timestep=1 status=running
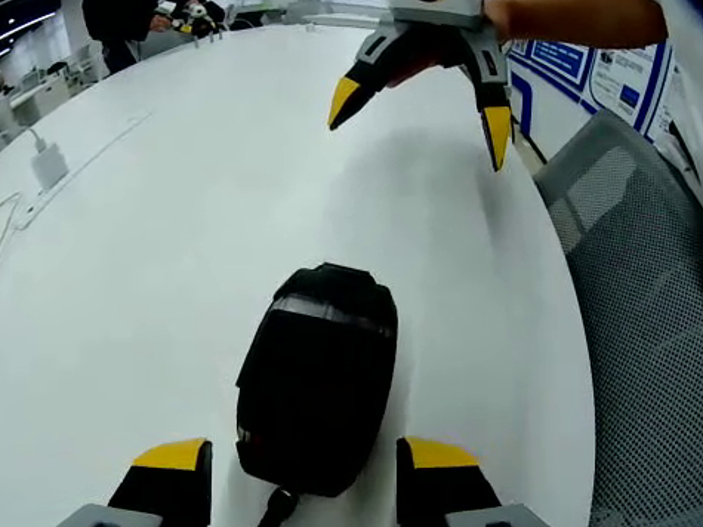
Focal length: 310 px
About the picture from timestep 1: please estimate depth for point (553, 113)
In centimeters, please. 217.3 cm.
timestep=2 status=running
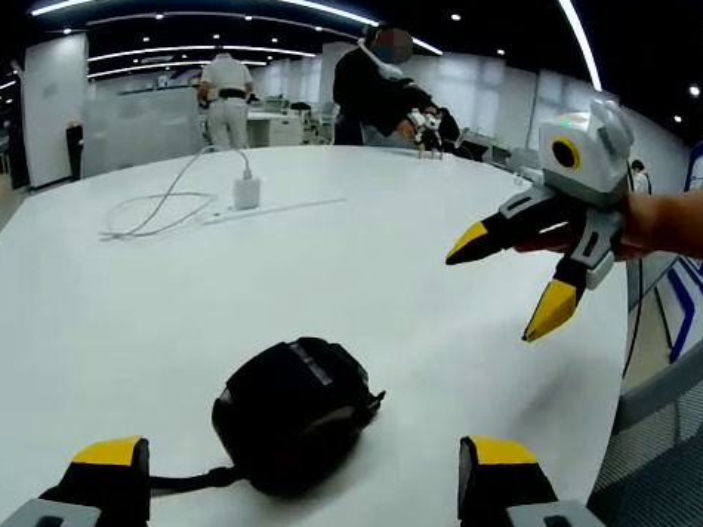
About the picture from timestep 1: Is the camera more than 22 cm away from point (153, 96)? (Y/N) Y
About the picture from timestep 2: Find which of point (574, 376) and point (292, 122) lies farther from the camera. Point (292, 122).
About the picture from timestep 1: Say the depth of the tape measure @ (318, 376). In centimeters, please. The tape measure @ (318, 376) sits about 8.1 cm away.
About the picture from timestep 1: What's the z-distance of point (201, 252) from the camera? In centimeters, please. The depth is 20.9 cm.
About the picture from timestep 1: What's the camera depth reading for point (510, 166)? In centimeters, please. 35.9 cm.
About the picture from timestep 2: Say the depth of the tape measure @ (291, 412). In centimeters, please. The depth is 12.2 cm.
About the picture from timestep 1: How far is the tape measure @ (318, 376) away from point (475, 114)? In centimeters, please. Straight line: 54.7 cm.
